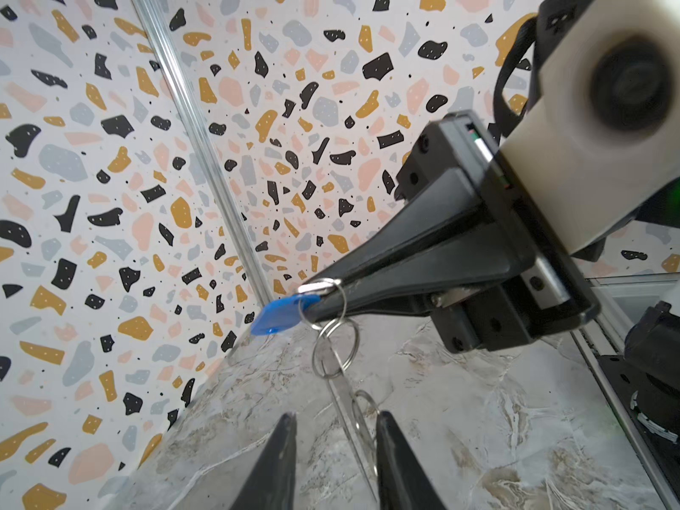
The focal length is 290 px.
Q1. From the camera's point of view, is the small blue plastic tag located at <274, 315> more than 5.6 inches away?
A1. no

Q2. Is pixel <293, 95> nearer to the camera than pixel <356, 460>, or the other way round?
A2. pixel <356, 460>

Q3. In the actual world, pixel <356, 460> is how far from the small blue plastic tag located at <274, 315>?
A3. around 15.4 inches

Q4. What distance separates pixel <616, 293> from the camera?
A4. around 21.9 inches

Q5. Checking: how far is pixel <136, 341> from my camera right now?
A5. around 20.8 inches

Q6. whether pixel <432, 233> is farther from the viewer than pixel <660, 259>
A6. no

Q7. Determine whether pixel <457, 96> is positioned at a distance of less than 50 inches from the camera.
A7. yes

